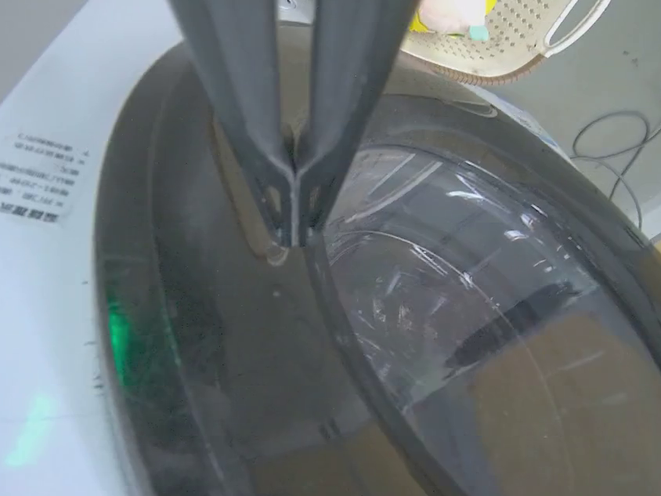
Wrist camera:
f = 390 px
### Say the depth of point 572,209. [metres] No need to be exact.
about 0.38m

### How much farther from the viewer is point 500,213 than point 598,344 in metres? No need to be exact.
about 0.05m

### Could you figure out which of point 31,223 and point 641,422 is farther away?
point 641,422

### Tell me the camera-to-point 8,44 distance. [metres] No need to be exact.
about 0.51m

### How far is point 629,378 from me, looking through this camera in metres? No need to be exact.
about 0.31m

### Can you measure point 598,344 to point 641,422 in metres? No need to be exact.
about 0.07m

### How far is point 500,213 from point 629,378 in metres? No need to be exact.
about 0.17m

